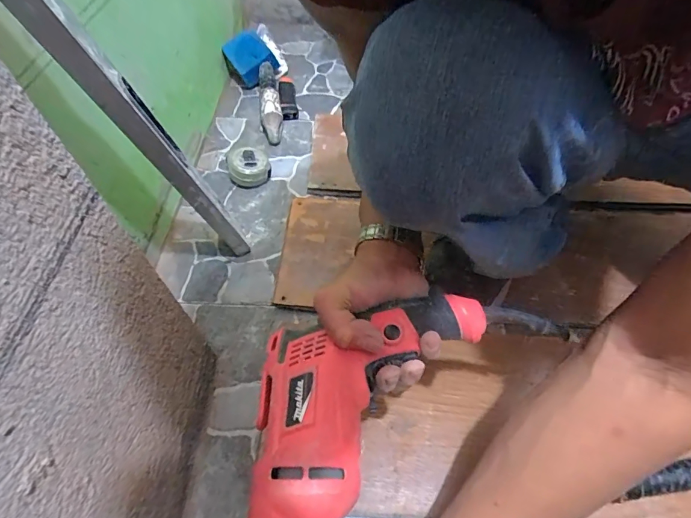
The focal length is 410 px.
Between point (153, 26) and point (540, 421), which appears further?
point (153, 26)

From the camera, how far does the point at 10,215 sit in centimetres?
20.7

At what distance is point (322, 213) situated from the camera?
62.0 cm

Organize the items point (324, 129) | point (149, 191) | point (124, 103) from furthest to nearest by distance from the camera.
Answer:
point (324, 129)
point (149, 191)
point (124, 103)

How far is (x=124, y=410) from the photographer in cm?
30.2

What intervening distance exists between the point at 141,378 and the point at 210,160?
0.45 m

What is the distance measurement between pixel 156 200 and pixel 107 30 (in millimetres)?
204

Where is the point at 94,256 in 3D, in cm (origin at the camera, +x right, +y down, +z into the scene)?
(-16.7, -0.1, 27.1)

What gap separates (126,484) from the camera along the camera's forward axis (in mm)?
303

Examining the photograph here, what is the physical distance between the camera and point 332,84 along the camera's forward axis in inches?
33.12

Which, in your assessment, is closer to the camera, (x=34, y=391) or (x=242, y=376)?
(x=34, y=391)

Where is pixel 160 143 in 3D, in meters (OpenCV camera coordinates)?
(-0.174, -0.109, 0.382)

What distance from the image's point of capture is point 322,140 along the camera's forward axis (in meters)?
0.71

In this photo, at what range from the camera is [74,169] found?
25.3cm

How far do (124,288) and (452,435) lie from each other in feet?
1.15

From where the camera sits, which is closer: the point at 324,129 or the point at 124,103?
the point at 124,103

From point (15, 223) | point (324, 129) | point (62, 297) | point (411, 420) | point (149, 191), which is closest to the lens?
point (15, 223)

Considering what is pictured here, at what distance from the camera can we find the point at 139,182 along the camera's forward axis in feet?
1.73

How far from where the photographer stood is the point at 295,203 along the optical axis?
62.9 centimetres

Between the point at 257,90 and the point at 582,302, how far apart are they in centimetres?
67.9

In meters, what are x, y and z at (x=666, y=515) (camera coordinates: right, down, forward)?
(0.300, 0.240, 0.380)

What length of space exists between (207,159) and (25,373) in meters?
0.53

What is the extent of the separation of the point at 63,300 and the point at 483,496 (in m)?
0.32
